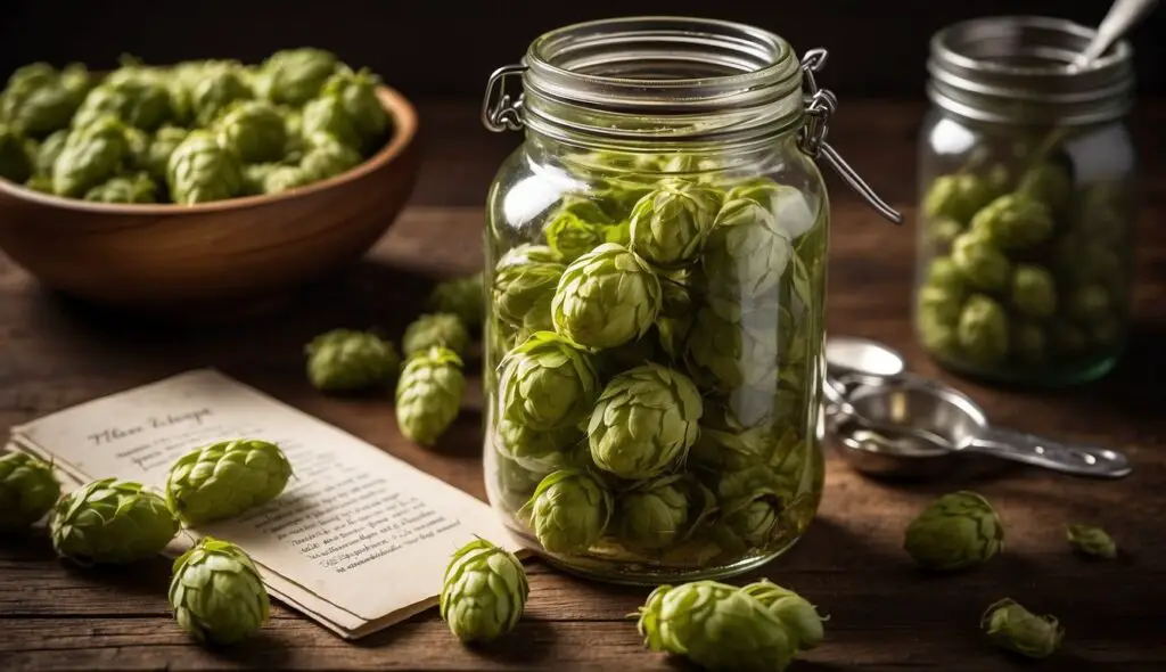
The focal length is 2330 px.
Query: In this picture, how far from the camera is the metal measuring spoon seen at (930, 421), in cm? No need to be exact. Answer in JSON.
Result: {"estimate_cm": 79}
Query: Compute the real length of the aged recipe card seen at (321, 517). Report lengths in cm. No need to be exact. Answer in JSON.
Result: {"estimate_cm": 16}
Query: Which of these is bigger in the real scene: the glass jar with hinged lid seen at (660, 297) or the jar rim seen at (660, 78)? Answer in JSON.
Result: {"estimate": "glass jar with hinged lid"}
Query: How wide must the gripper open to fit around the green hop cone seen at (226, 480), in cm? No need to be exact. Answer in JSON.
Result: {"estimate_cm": 2}
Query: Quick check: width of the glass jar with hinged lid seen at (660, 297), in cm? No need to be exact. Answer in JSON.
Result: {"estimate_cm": 10}
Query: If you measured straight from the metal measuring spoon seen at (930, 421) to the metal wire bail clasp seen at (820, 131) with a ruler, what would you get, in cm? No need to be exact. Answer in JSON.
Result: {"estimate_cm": 13}
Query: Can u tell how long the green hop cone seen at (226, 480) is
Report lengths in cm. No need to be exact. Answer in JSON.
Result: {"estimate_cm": 4}
